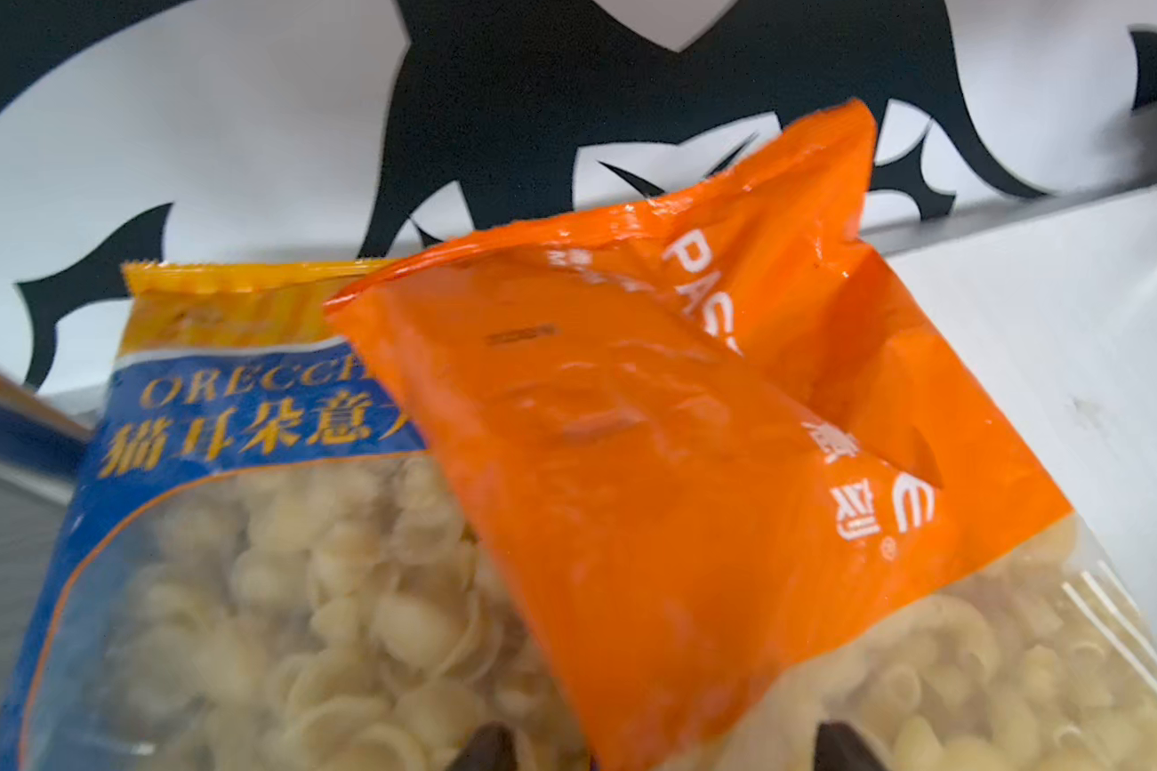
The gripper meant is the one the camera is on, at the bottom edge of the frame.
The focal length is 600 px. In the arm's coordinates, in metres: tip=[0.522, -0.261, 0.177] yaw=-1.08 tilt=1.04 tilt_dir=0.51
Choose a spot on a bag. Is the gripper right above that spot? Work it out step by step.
Bag: pixel (775, 525)
Spot straight below the gripper: (654, 767)
Offset right in the image ≈ 0.025 m
Offset up in the image ≈ 0.041 m
Image right, in the arm's axes = (cos(yaw), sin(yaw)) = (cos(-1.08), sin(-1.08)) = (0.471, -0.882)
Image up, in the arm's axes = (-sin(yaw), cos(yaw)) = (0.882, 0.471)
Move = offset right × image right + offset up × image up = 0.025 × (0.471, -0.882) + 0.041 × (0.882, 0.471) = (0.048, -0.003) m
Target = tip + move = (0.522, -0.261) + (0.048, -0.003) = (0.570, -0.264) m
Length of the move = √(0.048² + (-0.003)²) = 0.048 m
Lined up (within 0.02 m)? 0.048 ≥ 0.02, so no
